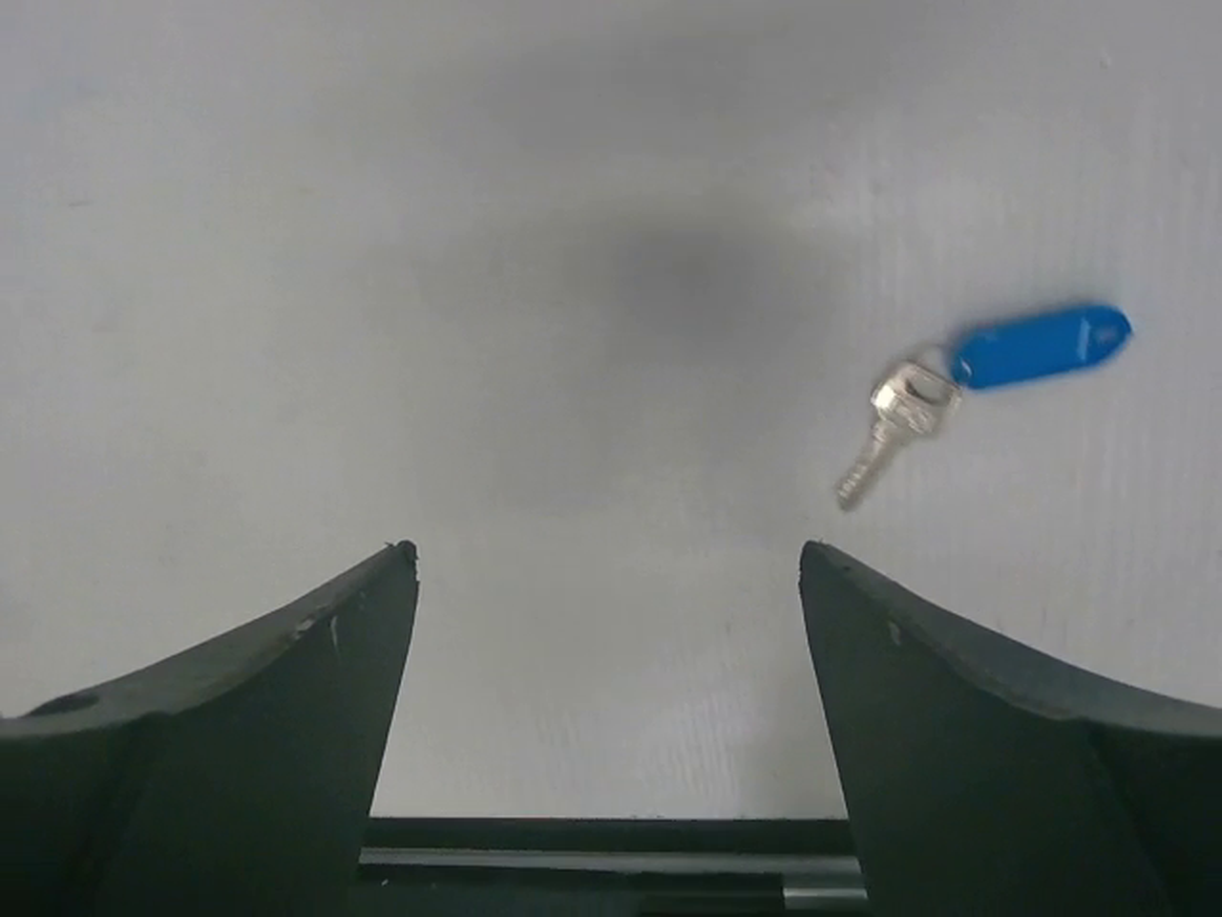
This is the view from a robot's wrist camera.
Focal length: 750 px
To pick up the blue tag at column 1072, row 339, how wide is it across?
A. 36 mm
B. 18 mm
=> B. 18 mm
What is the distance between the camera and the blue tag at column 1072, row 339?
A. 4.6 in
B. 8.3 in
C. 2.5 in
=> B. 8.3 in
